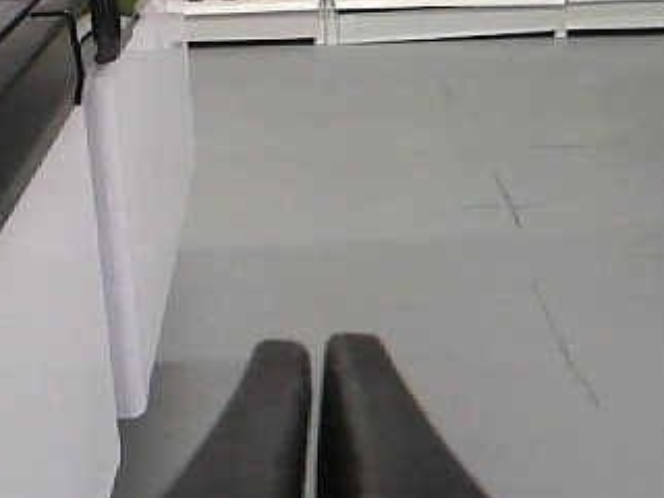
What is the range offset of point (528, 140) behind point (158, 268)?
The gap is 5.2 feet.

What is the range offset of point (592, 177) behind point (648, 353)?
The gap is 2.5 feet.

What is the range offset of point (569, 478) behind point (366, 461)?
The gap is 5.1 feet.

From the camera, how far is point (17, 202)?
2.3 feet from the camera.

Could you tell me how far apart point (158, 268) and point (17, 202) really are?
It comes to 2.2 feet.

